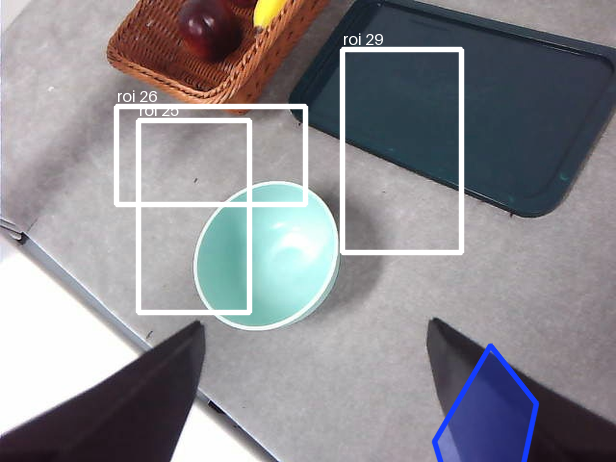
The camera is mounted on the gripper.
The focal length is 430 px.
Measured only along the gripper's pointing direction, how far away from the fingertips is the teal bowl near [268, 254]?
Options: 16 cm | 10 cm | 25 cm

25 cm

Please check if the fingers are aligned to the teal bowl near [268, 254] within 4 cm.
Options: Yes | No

No

